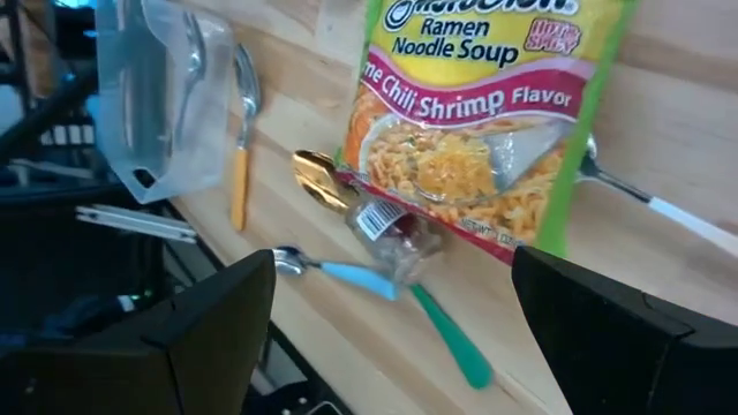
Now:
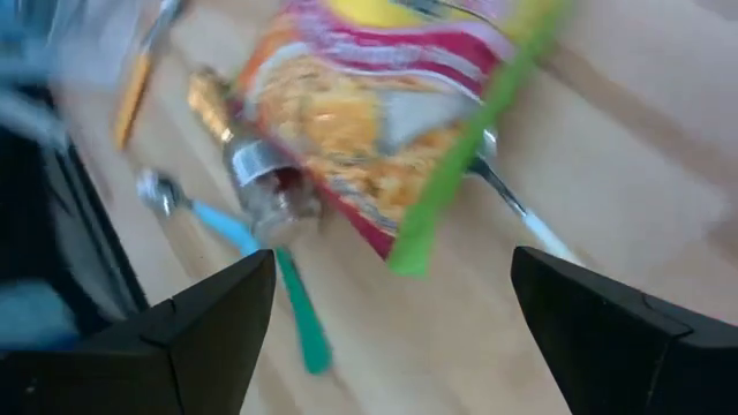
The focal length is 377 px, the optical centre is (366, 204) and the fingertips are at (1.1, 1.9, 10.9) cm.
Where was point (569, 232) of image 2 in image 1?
[704, 206]
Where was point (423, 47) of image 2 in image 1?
[510, 91]
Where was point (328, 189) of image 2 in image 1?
[461, 230]
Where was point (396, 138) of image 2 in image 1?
[509, 174]
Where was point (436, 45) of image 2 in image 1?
[521, 86]
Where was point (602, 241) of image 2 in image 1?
out of view
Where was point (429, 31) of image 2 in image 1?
[510, 76]
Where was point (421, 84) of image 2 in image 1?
[518, 123]
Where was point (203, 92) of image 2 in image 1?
[306, 170]
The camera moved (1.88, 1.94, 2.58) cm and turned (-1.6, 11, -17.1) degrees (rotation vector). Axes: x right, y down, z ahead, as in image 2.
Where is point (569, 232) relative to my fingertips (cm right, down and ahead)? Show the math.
Match in image 1: (704, 206)
Lens distortion: small
Without the rotation = (704, 206) rotated by (1.6, -11, 17.1) degrees = (580, 272)
Parallax in y = 272 - 232 = 40 px
Pixels from centre = 272 - 204 = 68 px
Depth = (focal length * move down - pixels from centre * move ahead) / parallax = (377 * 1.94 - 68 * 2.58) / 40 = (731.38 - 175.44) / 40 = 555.94 / 40 = 13.9 cm
Right of the camera = (x - centre x) * depth / focal length = (569 - 366) * 13.9 / 377 = 7.5 cm
Down from the camera = (y - centre y) * depth / focal length = (232 - 204) * 13.9 / 377 = 1.0 cm
From the fingertips = (right, down, depth) - fingertips = (7.5, 1.0, 13.9) - (1.1, 1.9, 10.9) = (6.4, -0.9, 3.0) cm
Between the fingers? no
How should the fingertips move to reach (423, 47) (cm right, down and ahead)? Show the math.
Match in image 1: (510, 91)
Lens distortion: small
Without the rotation = (510, 91) rotated by (1.6, -11, 17.1) degrees = (460, 121)
Parallax in y = 121 - 47 = 74 px
Pixels from centre = 121 - 204 = -83 px
Depth = (focal length * move down - pixels from centre * move ahead) / parallax = (377 * 1.94 - (-83) * 2.58) / 74 = (731.38 - (-214.14)) / 74 = 945.52 / 74 = 12.8 cm
Right of the camera = (x - centre x) * depth / focal length = (423 - 366) * 12.8 / 377 = 1.9 cm
Down from the camera = (y - centre y) * depth / focal length = (47 - 204) * 12.8 / 377 = -5.3 cm
From the fingertips = (right, down, depth) - fingertips = (1.9, -5.3, 12.8) - (1.1, 1.9, 10.9) = (0.8, -7.2, 1.9) cm
Between the fingers? no
